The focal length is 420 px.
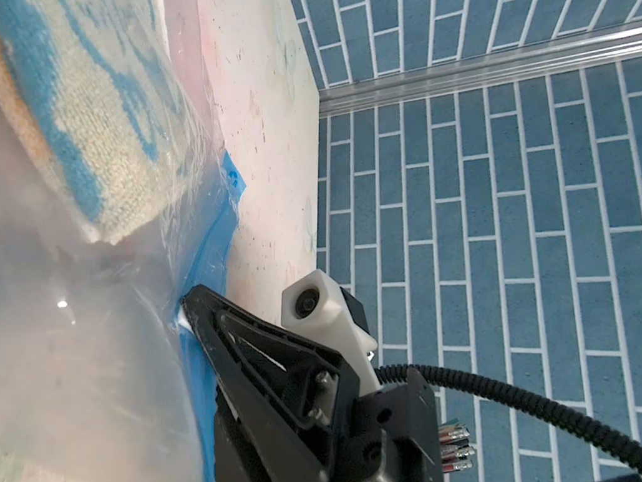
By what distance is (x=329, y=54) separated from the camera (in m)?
0.716

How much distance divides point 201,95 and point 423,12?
481mm

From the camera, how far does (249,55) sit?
38.9 cm

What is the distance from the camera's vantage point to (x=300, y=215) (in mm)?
563

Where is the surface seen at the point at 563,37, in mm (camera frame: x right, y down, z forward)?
(333, -274, 740)

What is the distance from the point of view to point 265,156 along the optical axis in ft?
1.394

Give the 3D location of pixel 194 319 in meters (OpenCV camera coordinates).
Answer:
(-0.058, 0.034, 0.181)

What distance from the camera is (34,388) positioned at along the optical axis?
0.425 feet

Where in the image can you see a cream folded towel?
(82,59)

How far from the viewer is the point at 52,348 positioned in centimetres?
13.9

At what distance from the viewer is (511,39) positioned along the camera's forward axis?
0.731 meters

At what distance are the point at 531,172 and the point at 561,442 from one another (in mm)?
349

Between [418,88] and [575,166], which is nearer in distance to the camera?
[575,166]

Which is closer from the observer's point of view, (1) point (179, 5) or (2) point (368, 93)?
(1) point (179, 5)

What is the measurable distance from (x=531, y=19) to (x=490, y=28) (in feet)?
0.160

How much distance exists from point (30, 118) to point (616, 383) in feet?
2.326

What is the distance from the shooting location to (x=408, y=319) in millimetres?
690

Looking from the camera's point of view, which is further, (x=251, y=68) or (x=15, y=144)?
(x=251, y=68)
